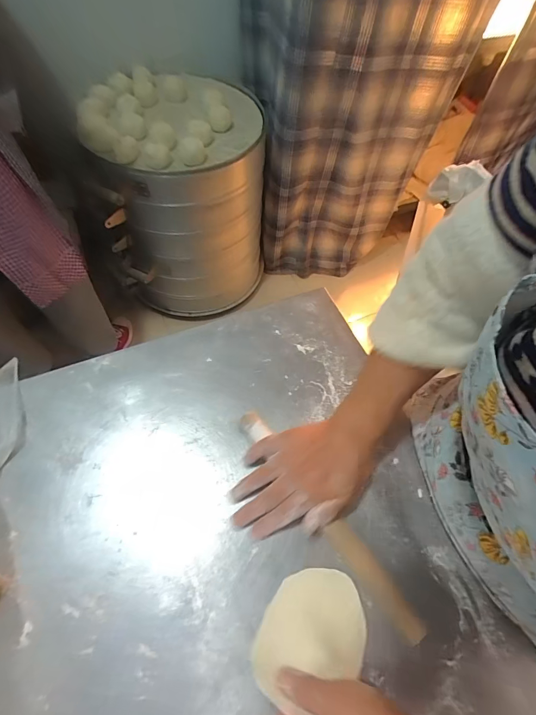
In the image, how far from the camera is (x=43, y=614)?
0.353m

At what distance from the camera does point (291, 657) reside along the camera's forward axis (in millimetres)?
329

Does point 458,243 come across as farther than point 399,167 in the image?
No

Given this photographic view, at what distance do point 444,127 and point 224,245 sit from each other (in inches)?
53.03

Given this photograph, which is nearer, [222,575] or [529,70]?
[222,575]

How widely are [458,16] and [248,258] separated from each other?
948 millimetres

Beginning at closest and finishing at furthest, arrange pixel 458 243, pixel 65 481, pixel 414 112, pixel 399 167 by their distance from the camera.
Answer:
pixel 458 243 < pixel 65 481 < pixel 414 112 < pixel 399 167

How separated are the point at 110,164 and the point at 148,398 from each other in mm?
766

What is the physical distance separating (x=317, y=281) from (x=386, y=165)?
0.559 metres

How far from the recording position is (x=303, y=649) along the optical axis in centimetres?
33.5

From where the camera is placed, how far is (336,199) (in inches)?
55.83

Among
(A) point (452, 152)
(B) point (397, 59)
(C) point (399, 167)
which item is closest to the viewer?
(B) point (397, 59)

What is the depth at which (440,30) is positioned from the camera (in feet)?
3.488

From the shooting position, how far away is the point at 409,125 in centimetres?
124.0

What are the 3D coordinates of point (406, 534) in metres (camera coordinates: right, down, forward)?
(0.157, 0.200, 0.403)

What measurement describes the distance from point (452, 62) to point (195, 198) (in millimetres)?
934

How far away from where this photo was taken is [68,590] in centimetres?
36.3

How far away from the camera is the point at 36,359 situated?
118.3 centimetres

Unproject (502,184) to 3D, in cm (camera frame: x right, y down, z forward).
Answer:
(16.6, -12.2, 25.2)

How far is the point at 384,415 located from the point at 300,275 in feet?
4.541

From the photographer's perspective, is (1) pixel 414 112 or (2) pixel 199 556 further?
(1) pixel 414 112

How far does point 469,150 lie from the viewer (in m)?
1.565

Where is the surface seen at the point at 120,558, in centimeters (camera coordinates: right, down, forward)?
(-15.6, 21.2, 37.8)
